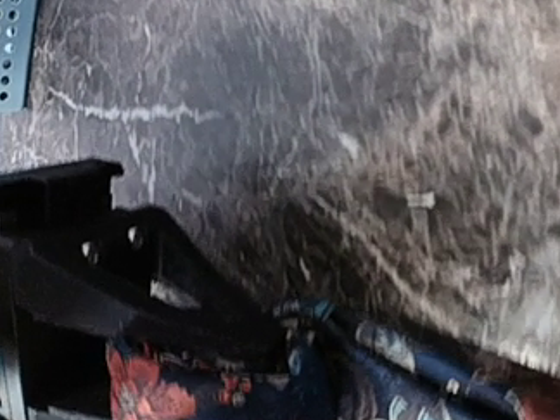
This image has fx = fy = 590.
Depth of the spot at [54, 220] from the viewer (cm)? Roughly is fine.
about 19 cm

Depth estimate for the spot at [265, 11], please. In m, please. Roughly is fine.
about 0.19 m

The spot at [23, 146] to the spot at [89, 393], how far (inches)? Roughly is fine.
about 16 in

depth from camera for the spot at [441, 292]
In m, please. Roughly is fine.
about 0.13 m

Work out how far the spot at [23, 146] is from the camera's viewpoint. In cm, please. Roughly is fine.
about 53 cm

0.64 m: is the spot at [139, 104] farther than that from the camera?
nope

